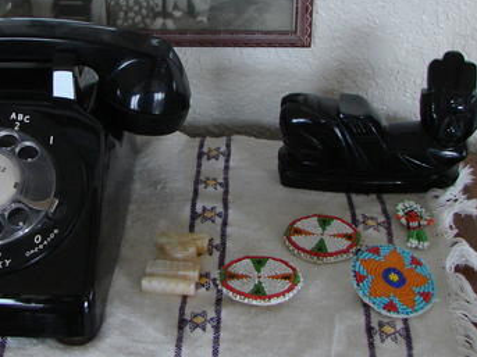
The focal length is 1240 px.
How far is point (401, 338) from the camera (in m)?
0.793
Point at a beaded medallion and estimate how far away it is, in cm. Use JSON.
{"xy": [392, 281], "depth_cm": 83.4}
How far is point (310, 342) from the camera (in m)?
0.793
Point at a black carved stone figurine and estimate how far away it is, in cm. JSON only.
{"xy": [378, 145], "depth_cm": 93.4}
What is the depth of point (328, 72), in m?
1.066
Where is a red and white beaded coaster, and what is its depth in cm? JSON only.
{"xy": [259, 279], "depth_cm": 84.0}
